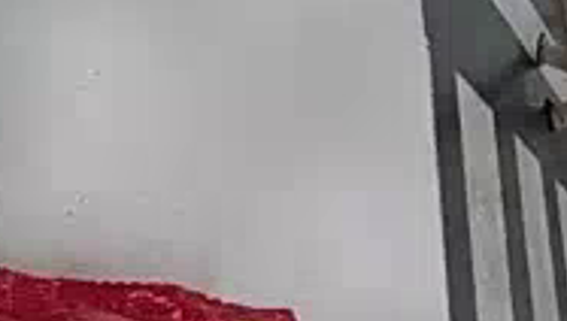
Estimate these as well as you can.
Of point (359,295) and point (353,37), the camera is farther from point (353,37).
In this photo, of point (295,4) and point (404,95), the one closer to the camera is point (295,4).
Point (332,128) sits 40.4 centimeters from the camera.
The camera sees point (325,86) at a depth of 40.9 centimeters.
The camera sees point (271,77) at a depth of 35.9 centimeters.
